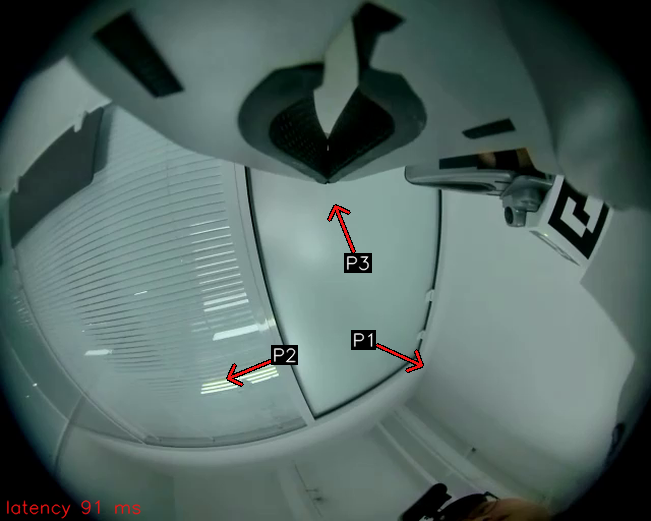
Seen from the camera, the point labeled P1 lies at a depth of 108.2 cm.
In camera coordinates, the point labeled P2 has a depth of 42.8 cm.
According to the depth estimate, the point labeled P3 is 46.7 cm from the camera.
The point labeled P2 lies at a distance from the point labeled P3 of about 72.9 cm.
